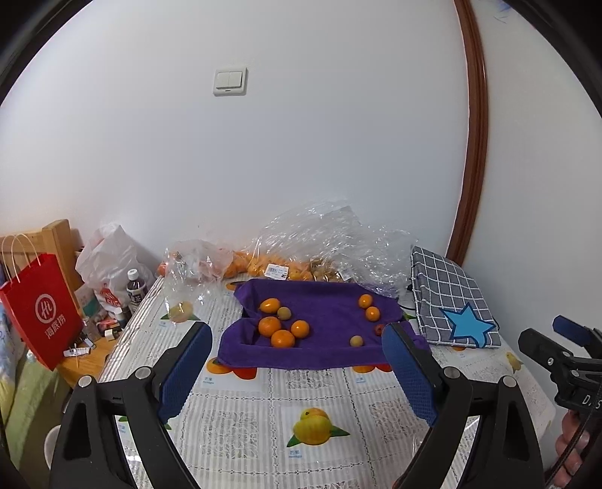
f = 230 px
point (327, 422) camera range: 267 millimetres.
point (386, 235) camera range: 481 millimetres.
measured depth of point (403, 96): 510 millimetres.
